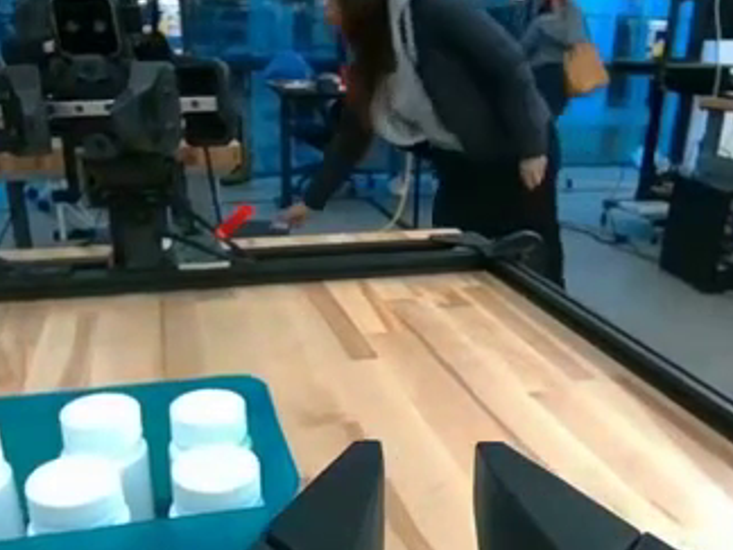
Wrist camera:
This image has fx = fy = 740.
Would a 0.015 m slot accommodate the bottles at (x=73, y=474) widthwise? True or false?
false

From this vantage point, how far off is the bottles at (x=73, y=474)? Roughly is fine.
Around 29 cm.

